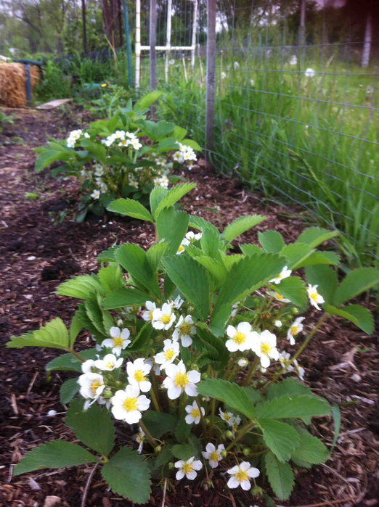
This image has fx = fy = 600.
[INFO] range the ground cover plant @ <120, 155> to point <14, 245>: 23.8 cm
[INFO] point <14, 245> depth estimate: 102.1 cm
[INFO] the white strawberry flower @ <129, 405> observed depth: 47.0 cm
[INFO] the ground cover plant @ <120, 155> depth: 102.9 cm
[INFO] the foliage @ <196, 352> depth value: 52.5 cm
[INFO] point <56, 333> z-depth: 50.0 cm
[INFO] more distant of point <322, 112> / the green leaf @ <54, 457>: Point <322, 112>
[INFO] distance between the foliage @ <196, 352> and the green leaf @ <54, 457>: 14.7 cm
